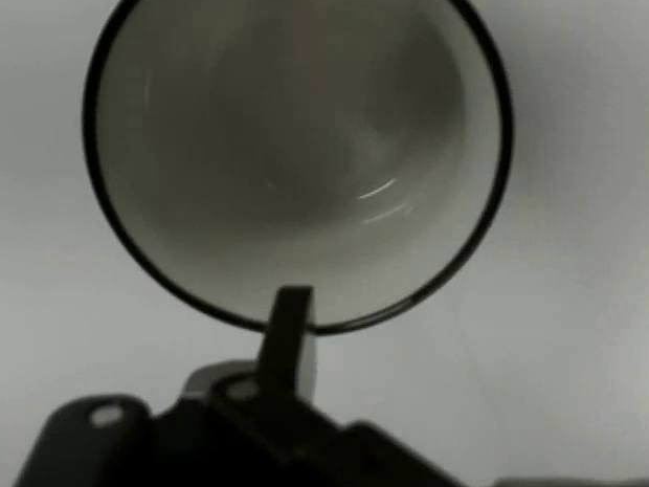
**Question:** How far is pixel (88, 426) from where the picture was taken? Roughly is fine.
**Answer:** around 0.11 m

**Question:** Can you tell how far pixel (117, 278) is from the camera? Roughly is fine.
**Answer:** around 0.29 m

**Question:** Depth estimate for pixel (15, 324), please. Roughly is fine.
**Answer:** around 0.31 m

**Question:** Measure pixel (292, 367) to pixel (15, 324), straight line. Roughly is fine.
**Answer:** around 0.21 m

